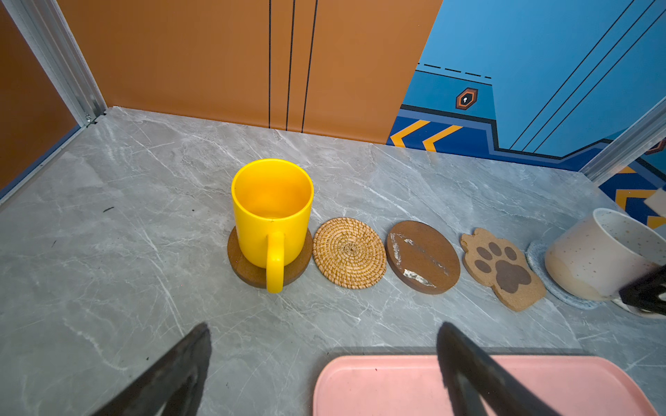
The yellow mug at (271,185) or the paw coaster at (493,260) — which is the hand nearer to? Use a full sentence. Of the yellow mug and the paw coaster at (493,260), the manipulator's fingertips sit nearer to the yellow mug.
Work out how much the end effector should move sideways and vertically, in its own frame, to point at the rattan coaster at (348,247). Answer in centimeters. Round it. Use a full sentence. To center the rattan coaster at (348,247) on the tool axis, the gripper moves 4 cm to the right and 11 cm down.
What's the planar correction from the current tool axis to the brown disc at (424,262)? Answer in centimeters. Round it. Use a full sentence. The in-plane displacement from the gripper axis to the brown disc at (424,262) amounts to 14 cm to the right and 13 cm down.
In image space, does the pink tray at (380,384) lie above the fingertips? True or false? False.
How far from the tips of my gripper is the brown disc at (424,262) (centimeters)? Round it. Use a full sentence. The gap from the gripper tips to the brown disc at (424,262) is around 28 cm.
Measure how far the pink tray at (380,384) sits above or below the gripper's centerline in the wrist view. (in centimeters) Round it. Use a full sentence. In the tool frame, the up-or-down offset from the tool line to the pink tray is 17 cm down.
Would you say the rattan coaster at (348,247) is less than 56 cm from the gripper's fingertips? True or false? true
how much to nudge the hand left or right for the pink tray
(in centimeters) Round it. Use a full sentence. Centering the tool tip on the pink tray calls for a sideways translation of 6 cm to the right.
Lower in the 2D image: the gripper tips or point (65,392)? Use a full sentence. In the 2D image, point (65,392) appears lower than the gripper tips.
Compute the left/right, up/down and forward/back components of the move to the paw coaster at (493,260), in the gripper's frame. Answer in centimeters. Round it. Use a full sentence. Using the gripper's own axes, the move from the fingertips to the paw coaster at (493,260) is 27 cm to the right, 15 cm down and 22 cm forward.
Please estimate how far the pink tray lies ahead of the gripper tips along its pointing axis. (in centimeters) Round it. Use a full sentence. The along-axis distance from the fingertips to the pink tray works out to 7 cm.
